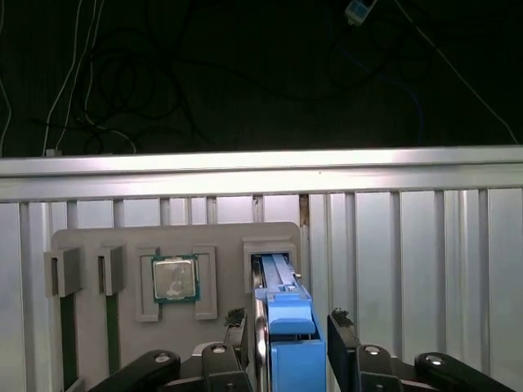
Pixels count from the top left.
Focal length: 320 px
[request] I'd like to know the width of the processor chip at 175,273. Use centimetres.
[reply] About 3.4 cm, judging by the image.
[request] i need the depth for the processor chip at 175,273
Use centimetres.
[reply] Roughly 25.6 cm.
